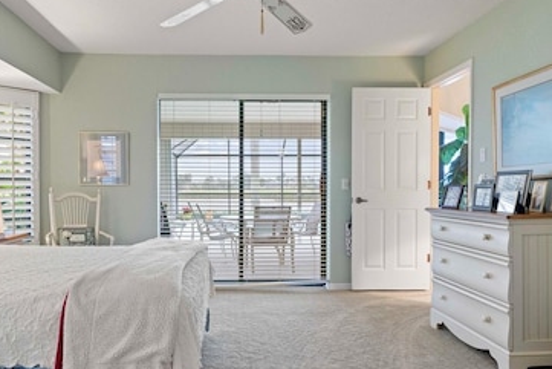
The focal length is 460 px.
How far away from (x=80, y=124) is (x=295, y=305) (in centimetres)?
297

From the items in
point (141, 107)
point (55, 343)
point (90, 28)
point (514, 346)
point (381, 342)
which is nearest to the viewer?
point (55, 343)

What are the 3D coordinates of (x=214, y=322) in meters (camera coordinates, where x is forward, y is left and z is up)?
(3.77, 0.51, -1.13)

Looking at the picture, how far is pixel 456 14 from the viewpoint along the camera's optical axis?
13.2 feet

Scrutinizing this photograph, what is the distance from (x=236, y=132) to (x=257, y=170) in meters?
0.49

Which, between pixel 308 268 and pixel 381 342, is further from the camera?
pixel 308 268

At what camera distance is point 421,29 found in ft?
14.4

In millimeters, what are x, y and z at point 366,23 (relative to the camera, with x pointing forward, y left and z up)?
(4160, -765, 1393)

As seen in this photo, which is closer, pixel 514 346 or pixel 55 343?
pixel 55 343

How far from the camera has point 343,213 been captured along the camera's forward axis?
521cm

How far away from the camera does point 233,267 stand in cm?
522

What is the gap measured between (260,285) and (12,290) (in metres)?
3.58

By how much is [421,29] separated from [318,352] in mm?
2992

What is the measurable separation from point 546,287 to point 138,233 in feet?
12.3

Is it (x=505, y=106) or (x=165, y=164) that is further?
(x=165, y=164)

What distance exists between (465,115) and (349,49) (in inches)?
84.9

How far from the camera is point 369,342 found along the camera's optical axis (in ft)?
11.1

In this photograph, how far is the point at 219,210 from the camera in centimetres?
518

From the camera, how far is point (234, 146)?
205 inches

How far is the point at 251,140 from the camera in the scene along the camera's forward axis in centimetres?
521

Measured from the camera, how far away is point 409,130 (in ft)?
16.7

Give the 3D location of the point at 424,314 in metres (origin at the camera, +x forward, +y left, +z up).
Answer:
(4.16, -1.27, -1.13)

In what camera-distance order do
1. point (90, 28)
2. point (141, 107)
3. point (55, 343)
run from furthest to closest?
point (141, 107)
point (90, 28)
point (55, 343)
